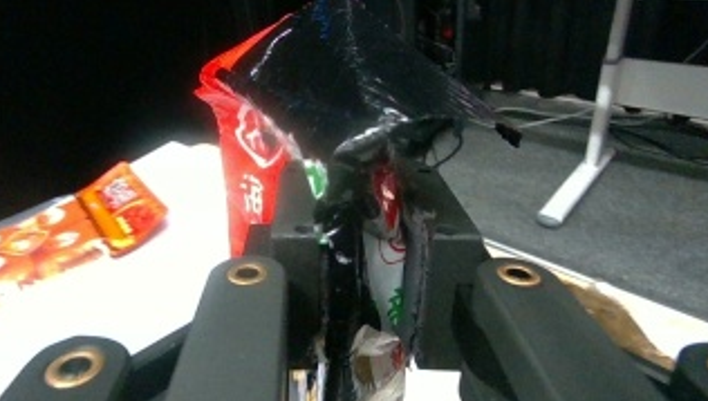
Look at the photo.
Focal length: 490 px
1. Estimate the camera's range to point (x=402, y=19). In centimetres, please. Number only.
150.6
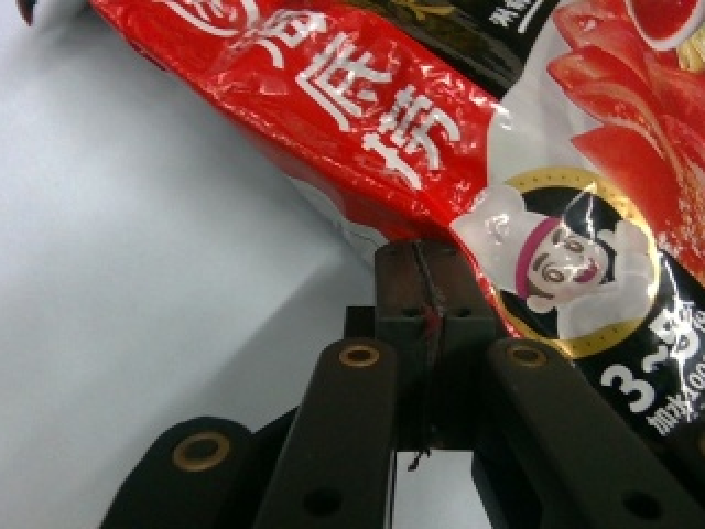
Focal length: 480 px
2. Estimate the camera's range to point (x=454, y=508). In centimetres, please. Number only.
11.3
